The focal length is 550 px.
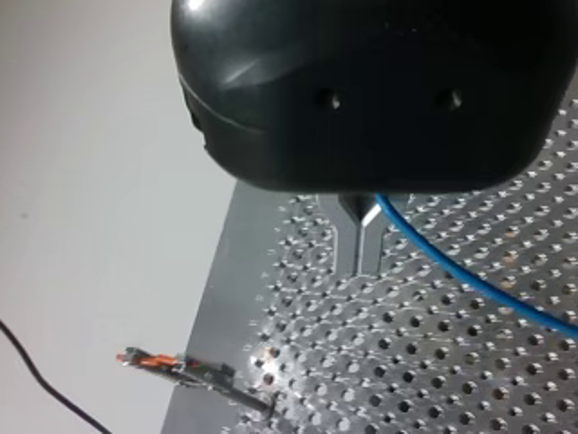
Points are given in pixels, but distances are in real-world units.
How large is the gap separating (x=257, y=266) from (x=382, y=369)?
13.0 cm

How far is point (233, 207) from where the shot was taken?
1.570 feet

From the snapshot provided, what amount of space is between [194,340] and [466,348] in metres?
0.207

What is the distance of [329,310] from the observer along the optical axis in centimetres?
41.4

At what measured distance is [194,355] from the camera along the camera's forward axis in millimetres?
428

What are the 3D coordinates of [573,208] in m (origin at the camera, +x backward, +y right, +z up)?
(-0.401, 0.212, 0.006)

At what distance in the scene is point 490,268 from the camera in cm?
39.8

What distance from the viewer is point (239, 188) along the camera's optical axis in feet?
1.595

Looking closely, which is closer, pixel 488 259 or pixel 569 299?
pixel 569 299

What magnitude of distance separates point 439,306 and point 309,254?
11.0cm

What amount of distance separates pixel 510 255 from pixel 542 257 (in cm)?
2.2

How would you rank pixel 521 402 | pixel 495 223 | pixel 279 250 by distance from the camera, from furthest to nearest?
pixel 279 250, pixel 495 223, pixel 521 402

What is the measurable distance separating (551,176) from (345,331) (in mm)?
199

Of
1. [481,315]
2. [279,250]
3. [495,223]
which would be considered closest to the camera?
[481,315]

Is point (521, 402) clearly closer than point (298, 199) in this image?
Yes

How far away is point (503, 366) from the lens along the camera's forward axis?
14.43 inches

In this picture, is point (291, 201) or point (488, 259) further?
point (291, 201)

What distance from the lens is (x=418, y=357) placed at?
15.00 inches

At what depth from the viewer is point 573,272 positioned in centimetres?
38.0

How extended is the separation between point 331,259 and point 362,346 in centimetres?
7.4

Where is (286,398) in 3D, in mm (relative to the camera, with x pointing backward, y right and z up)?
(-393, -2, -131)

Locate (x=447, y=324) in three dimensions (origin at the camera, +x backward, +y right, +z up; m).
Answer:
(-0.389, 0.114, -0.078)

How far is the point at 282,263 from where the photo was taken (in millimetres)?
443
